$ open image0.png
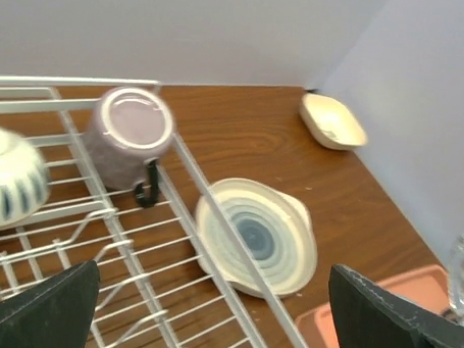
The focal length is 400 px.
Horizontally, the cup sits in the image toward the left.
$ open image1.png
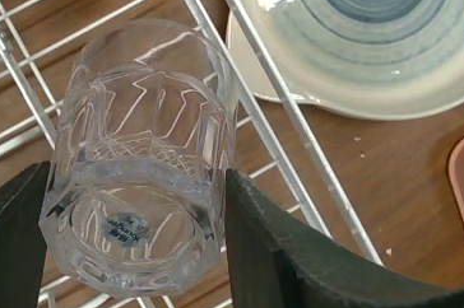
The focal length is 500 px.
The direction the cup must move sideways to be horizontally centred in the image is right.
